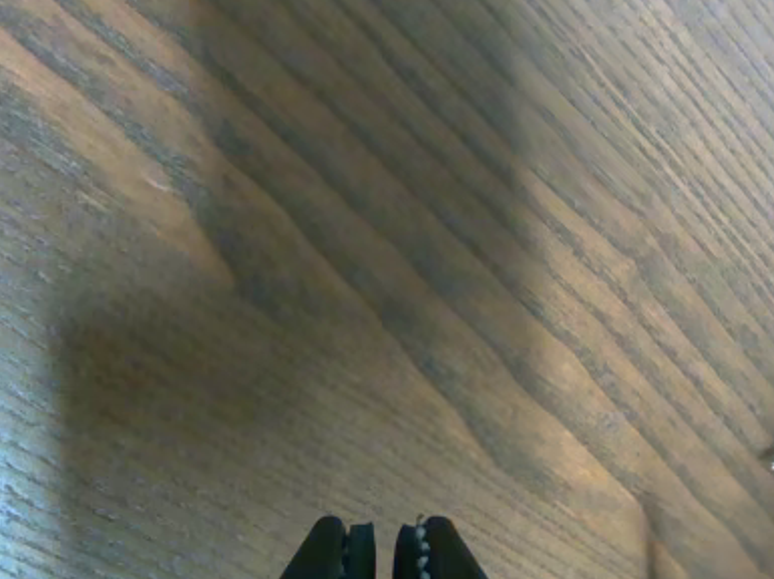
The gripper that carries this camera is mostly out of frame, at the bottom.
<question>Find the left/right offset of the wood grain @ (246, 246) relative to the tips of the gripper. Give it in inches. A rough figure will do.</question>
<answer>left 1in</answer>
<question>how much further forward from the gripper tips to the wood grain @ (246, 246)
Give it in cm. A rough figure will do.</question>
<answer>roughly 6cm</answer>
